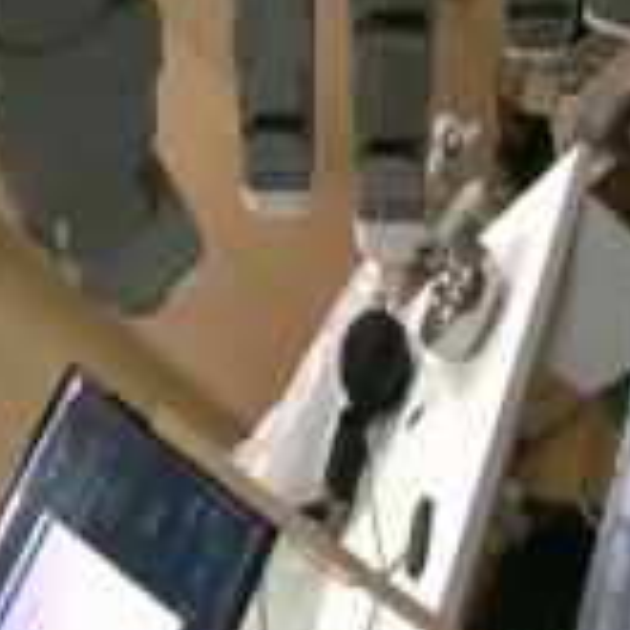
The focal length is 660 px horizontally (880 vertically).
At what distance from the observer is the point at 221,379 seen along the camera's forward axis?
8.300 feet

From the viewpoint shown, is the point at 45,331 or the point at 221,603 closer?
the point at 221,603

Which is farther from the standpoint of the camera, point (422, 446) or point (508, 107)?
point (508, 107)

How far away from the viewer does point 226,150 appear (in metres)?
2.662

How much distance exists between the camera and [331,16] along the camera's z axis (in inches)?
124.07

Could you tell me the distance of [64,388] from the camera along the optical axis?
0.900 meters

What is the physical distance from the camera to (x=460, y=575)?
56.5cm

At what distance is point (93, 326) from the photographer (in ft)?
8.492

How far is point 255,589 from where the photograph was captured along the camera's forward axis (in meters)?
0.864

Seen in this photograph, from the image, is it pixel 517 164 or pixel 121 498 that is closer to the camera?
pixel 121 498

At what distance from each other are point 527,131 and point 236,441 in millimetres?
1762

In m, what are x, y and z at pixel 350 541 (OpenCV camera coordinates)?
(0.047, 0.219, 0.861)

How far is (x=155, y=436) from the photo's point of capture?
0.894 metres

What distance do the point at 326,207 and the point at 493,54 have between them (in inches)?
49.21

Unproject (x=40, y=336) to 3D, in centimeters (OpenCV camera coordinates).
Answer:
(-103.6, 5.7, 255.1)

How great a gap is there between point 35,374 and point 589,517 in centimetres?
219.5

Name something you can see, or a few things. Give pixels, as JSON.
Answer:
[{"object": "thin pale wooden chopstick", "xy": [374, 579]}]

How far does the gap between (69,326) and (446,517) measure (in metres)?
2.226
